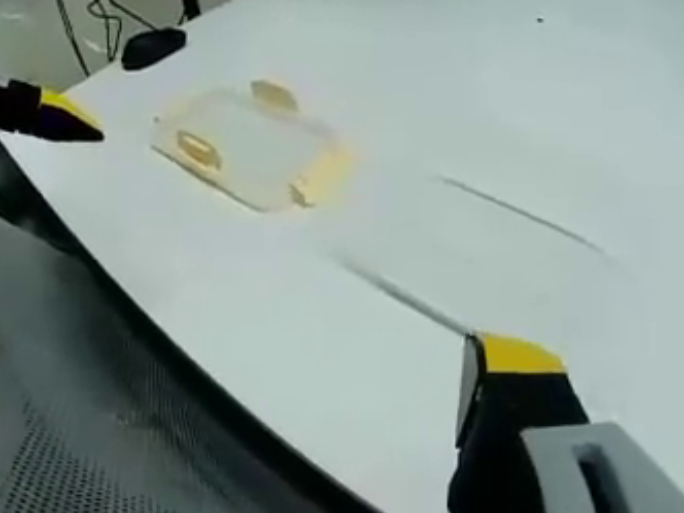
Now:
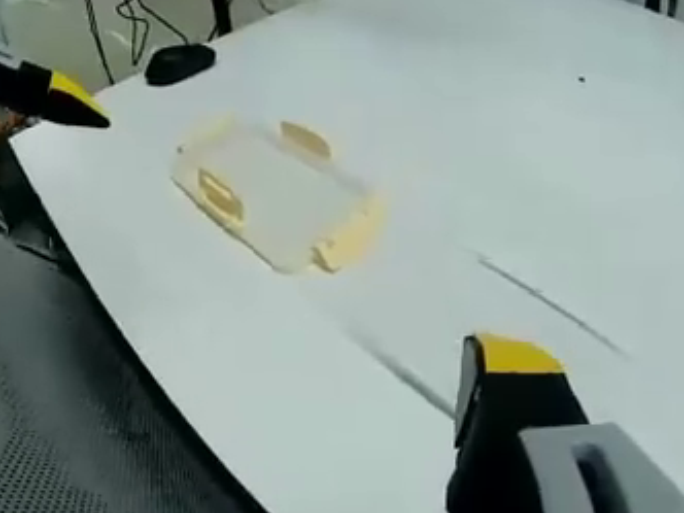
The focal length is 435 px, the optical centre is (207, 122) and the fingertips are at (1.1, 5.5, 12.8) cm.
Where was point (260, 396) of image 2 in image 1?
[253, 325]
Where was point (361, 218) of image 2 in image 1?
[330, 157]
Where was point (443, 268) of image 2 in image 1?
[416, 193]
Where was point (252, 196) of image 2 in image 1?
[228, 148]
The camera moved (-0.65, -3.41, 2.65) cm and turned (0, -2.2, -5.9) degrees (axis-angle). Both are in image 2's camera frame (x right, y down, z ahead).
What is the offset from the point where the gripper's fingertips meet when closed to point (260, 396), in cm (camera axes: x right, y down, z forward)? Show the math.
Same point in image 1: (253, 325)
Lens distortion: too large to triangulate
Estimated depth: about 21.7 cm
Right of the camera: about 3.1 cm
Down from the camera: about 16.1 cm
Offset = (right, down, depth) - fingertips = (3.1, 16.1, 21.7) - (1.1, 5.5, 12.8) = (2.0, 10.6, 8.9) cm
Between the fingers? no
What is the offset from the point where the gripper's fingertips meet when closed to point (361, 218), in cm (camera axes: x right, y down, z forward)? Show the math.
Same point in image 1: (330, 157)
Lens distortion: too large to triangulate
Estimated depth: about 31.8 cm
Right of the camera: about 11.9 cm
Down from the camera: about 7.5 cm
Offset = (right, down, depth) - fingertips = (11.9, 7.5, 31.8) - (1.1, 5.5, 12.8) = (10.8, 2.0, 19.0) cm
Between the fingers? no
